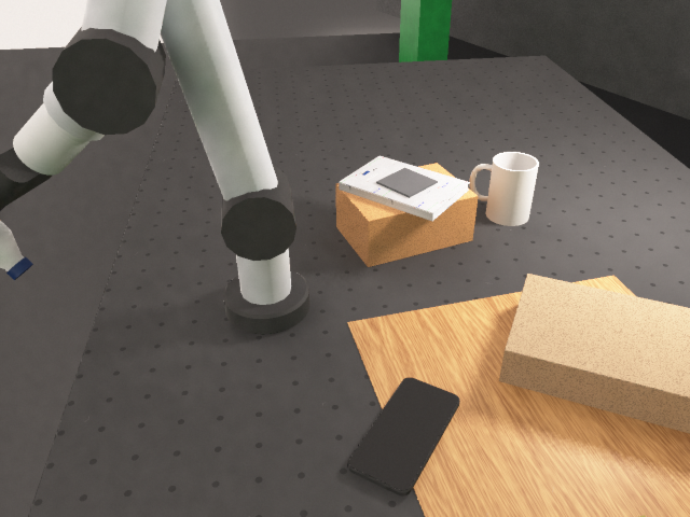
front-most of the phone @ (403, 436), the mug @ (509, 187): The phone.
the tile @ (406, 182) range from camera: 1007 millimeters.
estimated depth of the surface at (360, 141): 1396 millimeters.
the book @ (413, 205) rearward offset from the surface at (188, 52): 294 millimeters.
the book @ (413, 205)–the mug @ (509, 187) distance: 203 millimeters.
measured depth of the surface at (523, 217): 1088 millimeters.
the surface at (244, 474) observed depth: 677 millimeters.
